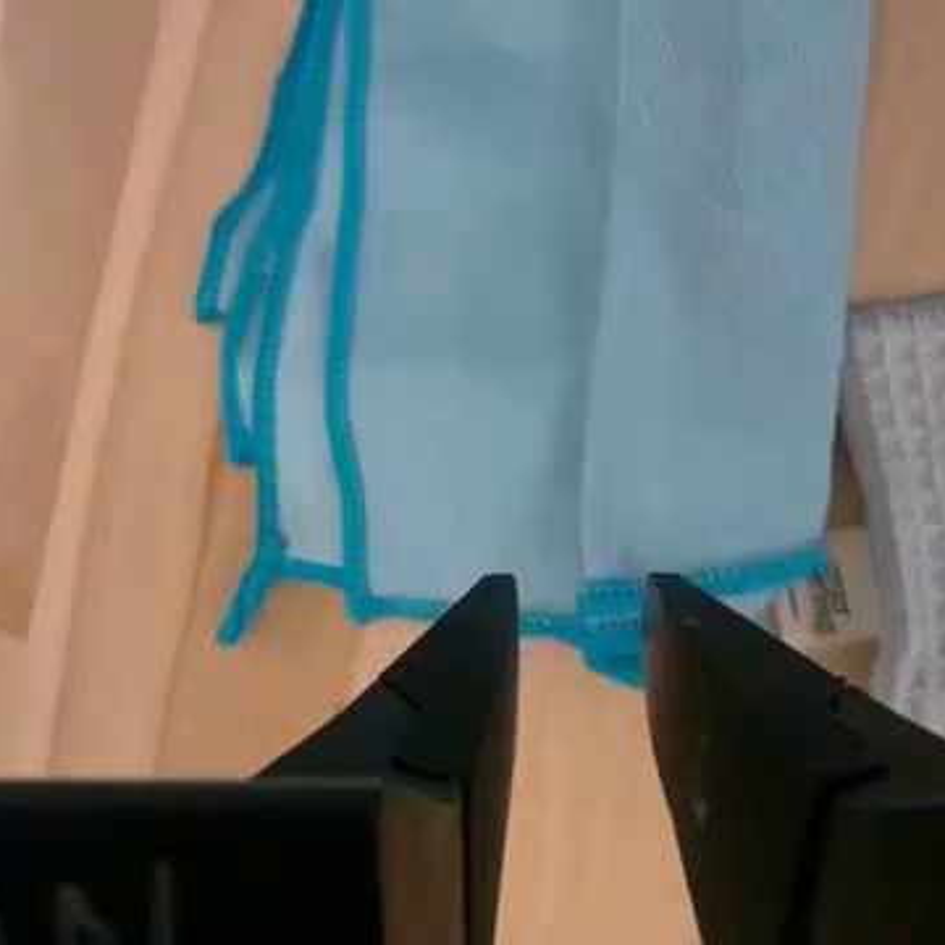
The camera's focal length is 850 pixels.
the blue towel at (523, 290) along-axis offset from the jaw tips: 98 mm
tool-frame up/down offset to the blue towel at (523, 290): 30 mm up
